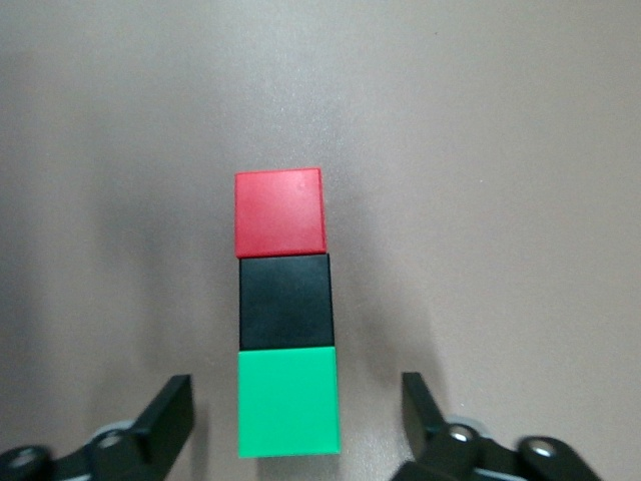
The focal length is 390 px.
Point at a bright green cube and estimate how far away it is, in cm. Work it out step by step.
Location: (287, 386)
Edge pixels: (285, 348), (289, 455)
Apparent size = √((289 − 285)² + (455 − 348)²) = 107 px
Physical size ≈ 3.3 cm
Depth = focal length × physical size ÷ apparent size = 390 × 3.3 ÷ 107 = 12.0 cm
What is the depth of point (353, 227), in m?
0.185
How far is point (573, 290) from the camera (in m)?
0.177
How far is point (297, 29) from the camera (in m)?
0.214
